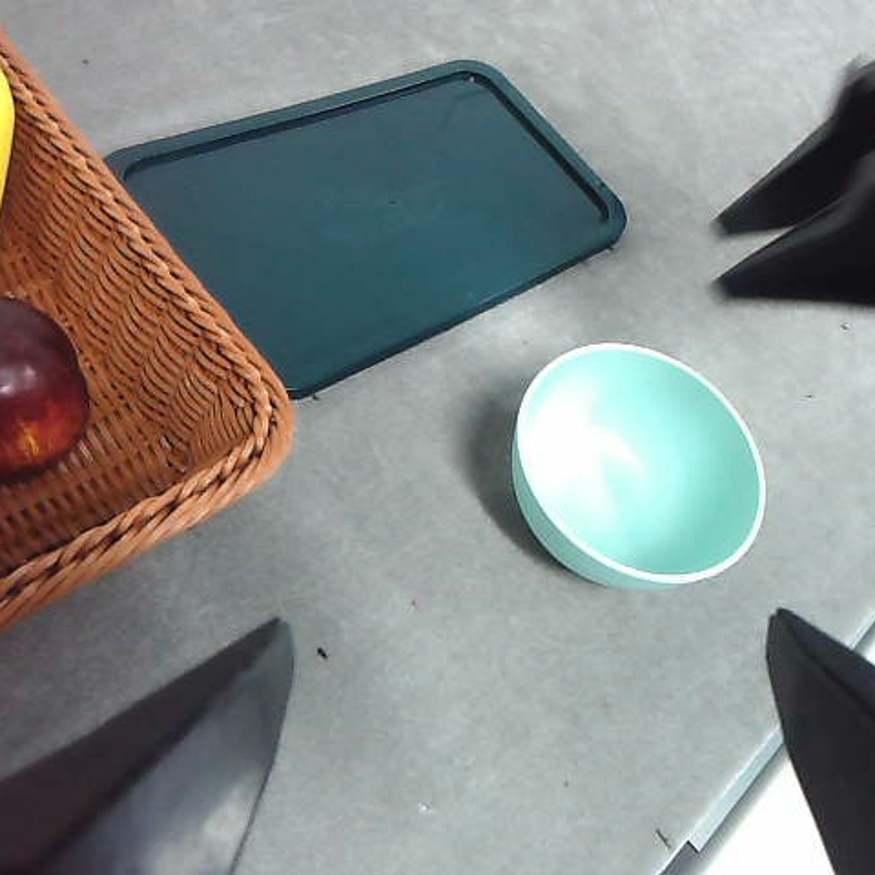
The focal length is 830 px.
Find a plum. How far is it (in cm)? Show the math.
Position in the image: (6, 385)
Endpoints: (13, 298), (13, 482)
Size in pixels = 482 − 298 = 184 px
True size ≈ 6.7 cm
Distance = focal length × true size / size in pixels = 830 × 6.7 / 184 = 30.2 cm
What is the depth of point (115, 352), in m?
0.354
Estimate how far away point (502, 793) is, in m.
0.332
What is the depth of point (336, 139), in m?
0.479
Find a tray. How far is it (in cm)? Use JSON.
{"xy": [363, 210], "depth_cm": 45.9}
